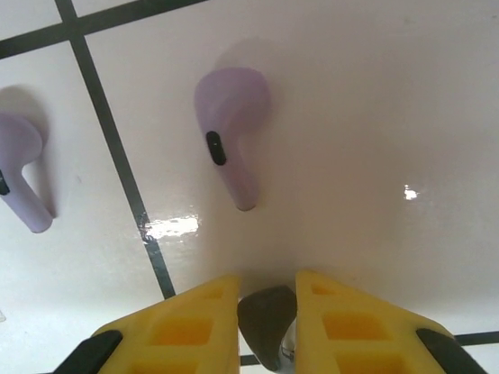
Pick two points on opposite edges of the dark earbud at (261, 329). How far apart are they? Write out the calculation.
Real size ≈ 1.9 cm
Edges: (254, 355), (273, 286)
Size in pixels = √((273 − 254)² + (355 − 286)²) = 72 px
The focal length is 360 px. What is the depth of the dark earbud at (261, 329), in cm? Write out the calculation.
Depth = focal length × real size / size in pixels = 360 × 1.9 / 72 = 9.5 cm
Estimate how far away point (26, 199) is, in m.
0.087
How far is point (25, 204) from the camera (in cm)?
8.8
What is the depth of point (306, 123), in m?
0.082
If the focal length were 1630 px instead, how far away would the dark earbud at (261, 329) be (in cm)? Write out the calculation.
Depth = focal length × real size / size in pixels = 1630 × 1.9 / 72 = 43.0 cm
